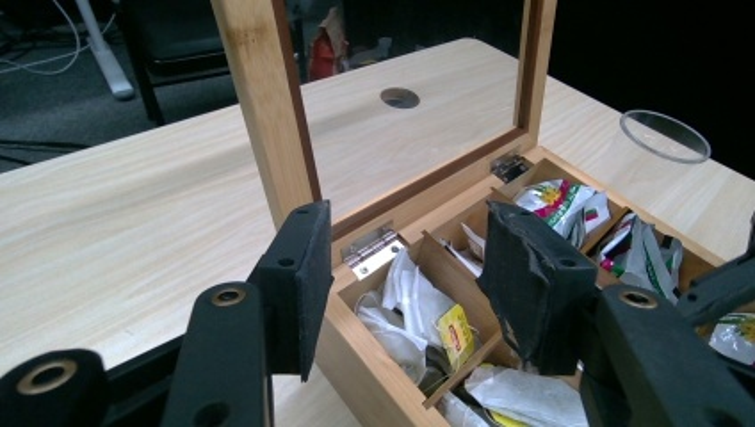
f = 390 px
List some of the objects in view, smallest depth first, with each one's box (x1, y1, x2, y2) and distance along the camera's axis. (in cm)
1. tea bag: [465, 365, 588, 427]; 17.5 cm
2. tea bag: [354, 290, 427, 384]; 18.3 cm
3. tea bag: [383, 247, 454, 347]; 20.6 cm
4. wooden tea box: [214, 0, 723, 425]; 23.1 cm
5. tea bag: [461, 222, 486, 262]; 25.3 cm
6. tea bag: [584, 192, 611, 233]; 27.6 cm
7. tea bag: [515, 180, 595, 238]; 29.0 cm
8. black chair: [114, 0, 304, 125]; 93.3 cm

